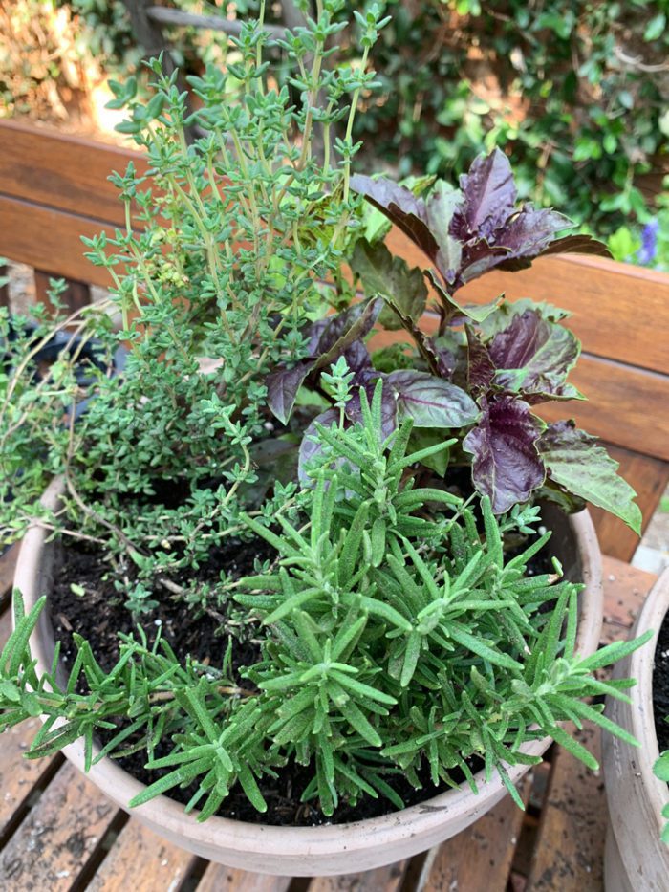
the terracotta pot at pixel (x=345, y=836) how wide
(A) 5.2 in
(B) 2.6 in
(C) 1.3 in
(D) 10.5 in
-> D
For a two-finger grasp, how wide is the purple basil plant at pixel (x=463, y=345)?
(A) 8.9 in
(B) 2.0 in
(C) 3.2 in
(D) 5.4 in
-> A
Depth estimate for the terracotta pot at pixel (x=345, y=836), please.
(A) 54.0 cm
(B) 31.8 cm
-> A
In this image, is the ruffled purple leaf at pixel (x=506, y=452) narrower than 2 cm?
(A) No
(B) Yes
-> A
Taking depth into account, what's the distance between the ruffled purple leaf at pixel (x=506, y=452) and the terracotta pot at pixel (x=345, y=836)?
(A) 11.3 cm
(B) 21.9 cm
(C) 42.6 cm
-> B
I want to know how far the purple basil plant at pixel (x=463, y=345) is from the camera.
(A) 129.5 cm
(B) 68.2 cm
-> B
